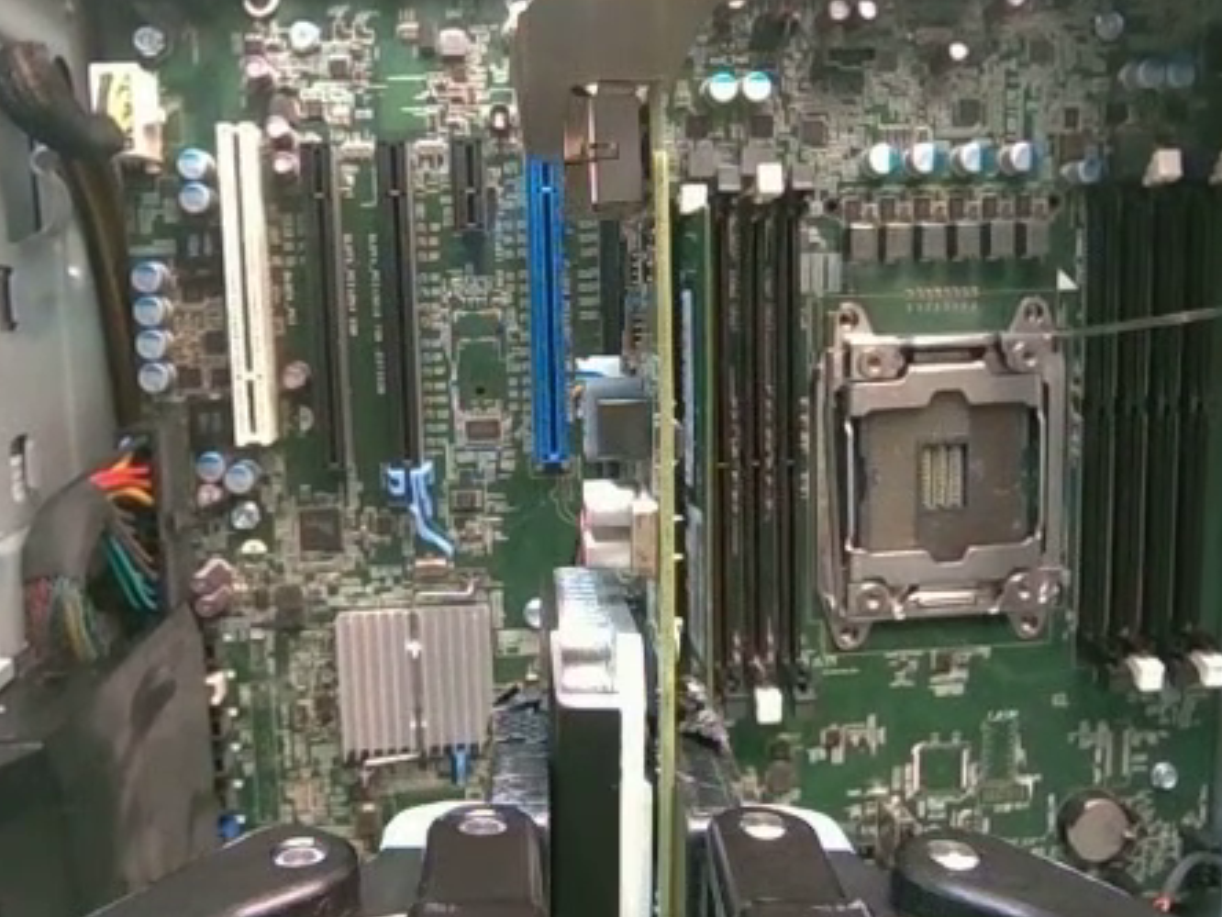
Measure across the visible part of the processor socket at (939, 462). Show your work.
Physical size ≈ 8.2 cm
Endpoints: (935, 337), (944, 615)
Size in the image = √((944 - 935)² + (615 - 337)²) = 278 px
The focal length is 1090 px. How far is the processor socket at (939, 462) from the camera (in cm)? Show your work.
Distance from the camera = focal length × physical size / size in the image = 1090 × 8.2 / 278 = 32.2 cm
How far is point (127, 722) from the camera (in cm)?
23.1
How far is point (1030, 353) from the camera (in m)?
0.315
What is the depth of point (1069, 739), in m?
0.334
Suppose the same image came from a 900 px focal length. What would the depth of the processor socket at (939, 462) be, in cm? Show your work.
Distance from the camera = focal length × physical size / size in the image = 900 × 8.2 / 278 = 26.5 cm
